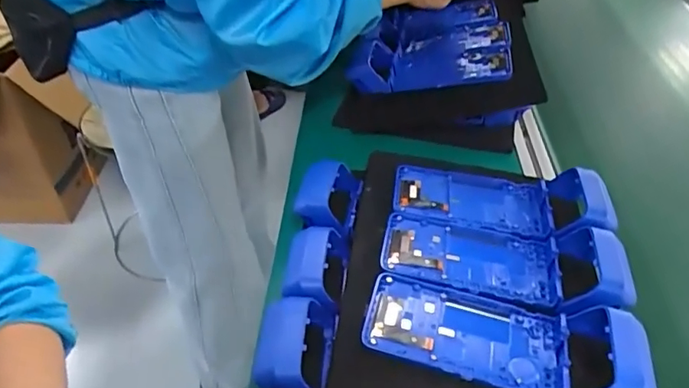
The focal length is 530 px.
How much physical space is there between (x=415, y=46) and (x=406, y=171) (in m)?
0.324

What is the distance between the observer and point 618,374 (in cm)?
39.8

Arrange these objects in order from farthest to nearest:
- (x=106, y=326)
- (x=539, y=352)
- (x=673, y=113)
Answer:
(x=106, y=326) > (x=673, y=113) > (x=539, y=352)

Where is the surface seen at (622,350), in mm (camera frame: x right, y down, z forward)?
(218, 122, 414)

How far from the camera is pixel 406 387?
0.416m

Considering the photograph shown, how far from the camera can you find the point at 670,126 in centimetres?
121.3

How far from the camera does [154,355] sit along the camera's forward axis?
1.488m

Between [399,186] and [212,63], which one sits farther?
[212,63]

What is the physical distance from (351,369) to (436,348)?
0.074 meters

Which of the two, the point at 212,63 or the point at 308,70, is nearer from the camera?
the point at 308,70

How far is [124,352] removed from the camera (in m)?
1.471

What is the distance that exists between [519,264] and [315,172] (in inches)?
9.50

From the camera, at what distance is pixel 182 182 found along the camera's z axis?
854mm

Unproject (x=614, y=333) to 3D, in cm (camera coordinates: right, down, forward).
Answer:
(21.7, 11.3, 42.6)

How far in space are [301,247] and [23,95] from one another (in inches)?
47.46

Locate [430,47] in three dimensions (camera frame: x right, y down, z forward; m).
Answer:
(0.140, -0.236, 0.858)

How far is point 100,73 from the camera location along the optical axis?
72.9cm

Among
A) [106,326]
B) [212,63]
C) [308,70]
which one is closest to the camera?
[308,70]

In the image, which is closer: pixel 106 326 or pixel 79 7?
pixel 79 7

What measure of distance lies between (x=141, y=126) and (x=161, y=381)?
0.939 m

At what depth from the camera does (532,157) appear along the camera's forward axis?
784 mm

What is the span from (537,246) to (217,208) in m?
0.557

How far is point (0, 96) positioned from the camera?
4.493ft
